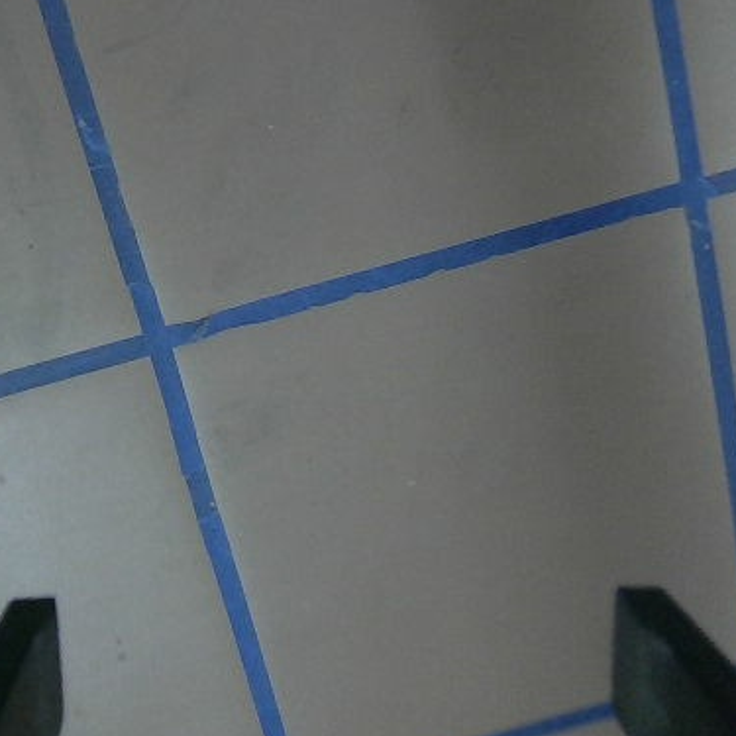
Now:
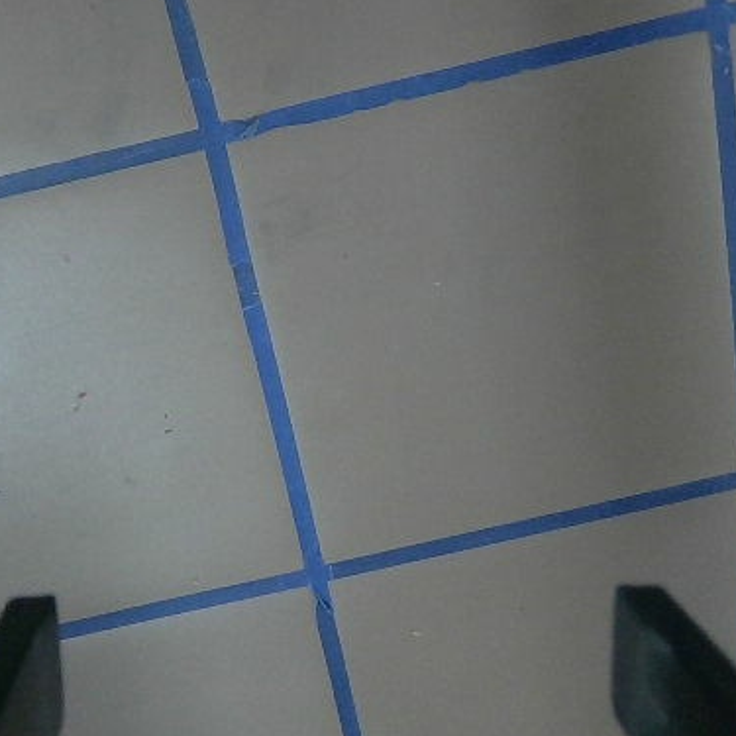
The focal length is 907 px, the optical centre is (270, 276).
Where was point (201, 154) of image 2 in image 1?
[146, 360]
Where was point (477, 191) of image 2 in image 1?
[449, 384]
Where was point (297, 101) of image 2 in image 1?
[249, 299]
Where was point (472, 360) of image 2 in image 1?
[453, 561]
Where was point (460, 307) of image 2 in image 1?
[437, 506]
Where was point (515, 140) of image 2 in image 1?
[486, 329]
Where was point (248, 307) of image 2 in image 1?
[205, 519]
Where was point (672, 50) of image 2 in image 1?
[648, 227]
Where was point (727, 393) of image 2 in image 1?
[728, 579]
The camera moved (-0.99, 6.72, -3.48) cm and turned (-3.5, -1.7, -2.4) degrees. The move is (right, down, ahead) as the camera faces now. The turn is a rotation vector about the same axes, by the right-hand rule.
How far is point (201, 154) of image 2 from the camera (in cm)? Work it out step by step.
In image 1: (146, 360)
Lens distortion: small
With the camera's turn undone = (146, 360) rotated by (3.5, 1.7, 2.4) degrees = (171, 300)
Shift in y = 300 - 154 = 146 px
Pixels from centre = 300 - 276 = 24 px
Depth = (focal length * move down - pixels from centre * move ahead) / shift = (907 * 6.72 - 24 * (-3.48)) / 146 = (6095.04 - (-83.52)) / 146 = 6178.56 / 146 = 42.3 cm
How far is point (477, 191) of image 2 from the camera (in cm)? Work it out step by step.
In image 1: (449, 384)
Lens distortion: small
With the camera's turn undone = (449, 384) rotated by (3.5, 1.7, 2.4) degrees = (472, 337)
Shift in y = 337 - 191 = 146 px
Pixels from centre = 337 - 276 = 61 px
Depth = (focal length * move down - pixels from centre * move ahead) / shift = (907 * 6.72 - 61 * (-3.48)) / 146 = (6095.04 - (-212.28)) / 146 = 6307.32 / 146 = 43.2 cm
